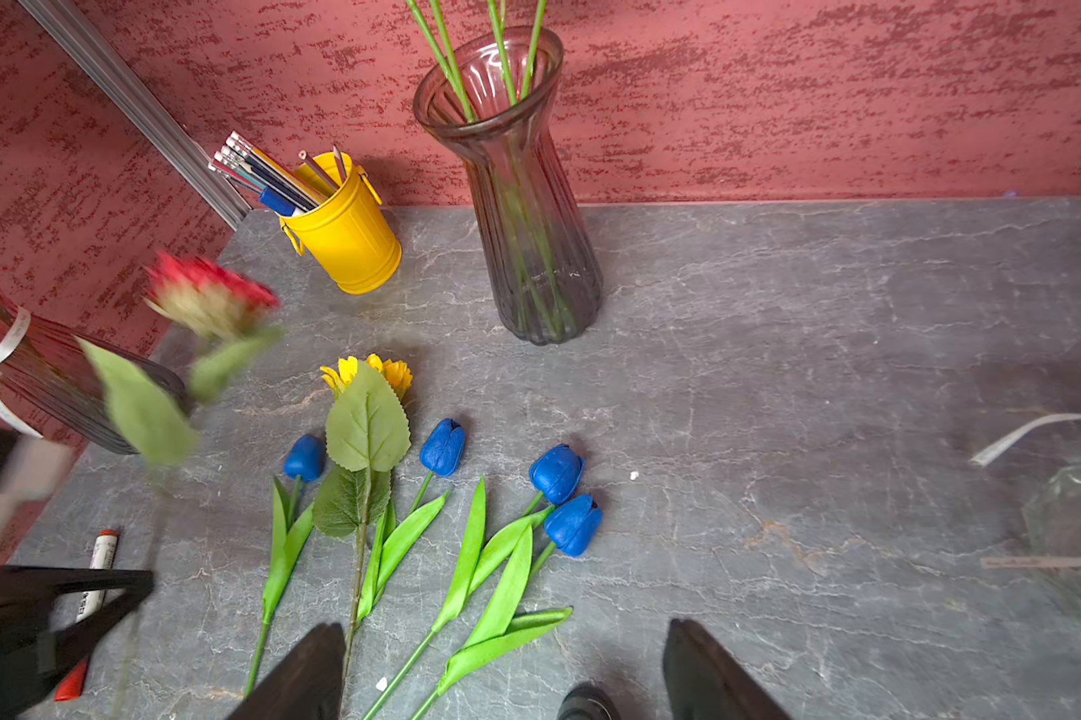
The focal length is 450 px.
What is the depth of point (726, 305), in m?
0.40
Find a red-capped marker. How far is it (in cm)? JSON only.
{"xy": [105, 551], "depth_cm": 46.4}
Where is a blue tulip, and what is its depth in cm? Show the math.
Position in the image: (445, 445)
Edge pixels: (432, 471), (457, 423)
Size in pixels = √((457 − 432)² + (471 − 423)²) = 54 px
Physical size ≈ 4.3 cm
Distance from the camera = focal length × physical size / size in pixels = 450 × 4.3 / 54 = 35.8 cm
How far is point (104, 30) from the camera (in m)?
0.55
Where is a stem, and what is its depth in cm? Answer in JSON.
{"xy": [432, 699], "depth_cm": 32.0}
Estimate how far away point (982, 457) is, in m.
0.28
